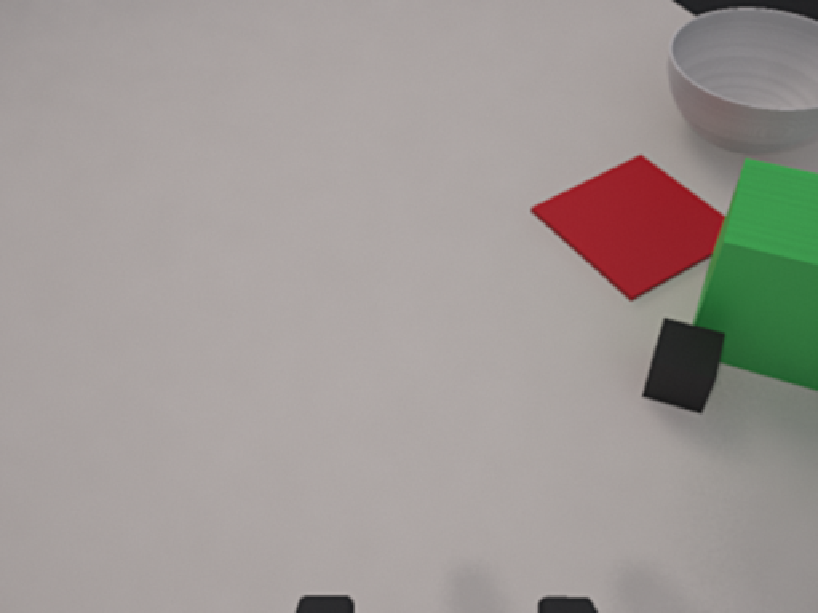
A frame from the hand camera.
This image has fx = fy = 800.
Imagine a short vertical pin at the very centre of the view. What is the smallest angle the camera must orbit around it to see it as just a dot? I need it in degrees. 41°
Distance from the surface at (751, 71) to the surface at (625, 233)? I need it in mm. 149 mm
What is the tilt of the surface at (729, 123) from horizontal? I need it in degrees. 75°
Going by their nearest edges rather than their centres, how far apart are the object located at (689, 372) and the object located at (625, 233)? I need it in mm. 30 mm
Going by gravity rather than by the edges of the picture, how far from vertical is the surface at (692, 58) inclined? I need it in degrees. 25°
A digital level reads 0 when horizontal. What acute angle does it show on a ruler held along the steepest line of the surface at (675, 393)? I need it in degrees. 90°
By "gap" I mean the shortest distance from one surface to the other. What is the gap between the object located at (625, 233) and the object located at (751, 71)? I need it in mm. 28 mm
